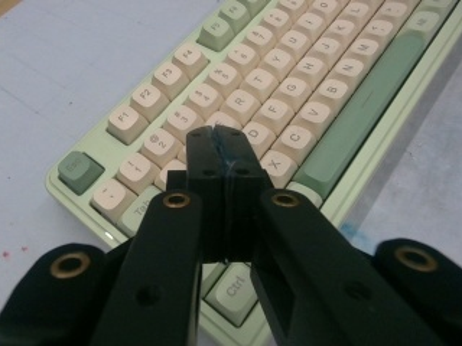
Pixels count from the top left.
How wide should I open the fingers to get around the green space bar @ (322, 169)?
1.7 centimetres
